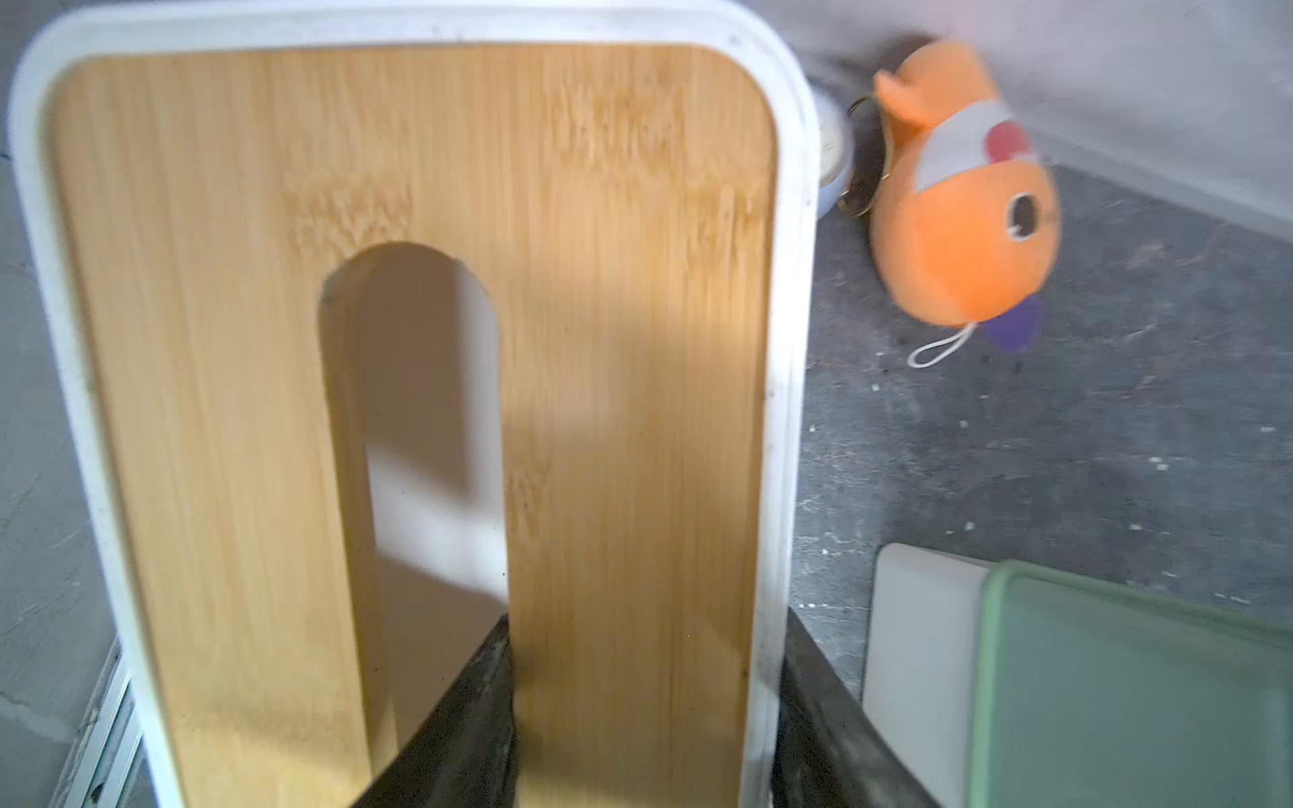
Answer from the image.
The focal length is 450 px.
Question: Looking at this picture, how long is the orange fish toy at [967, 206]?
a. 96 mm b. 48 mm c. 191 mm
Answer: c.

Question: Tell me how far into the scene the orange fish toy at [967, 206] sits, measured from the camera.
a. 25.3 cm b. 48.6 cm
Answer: a.

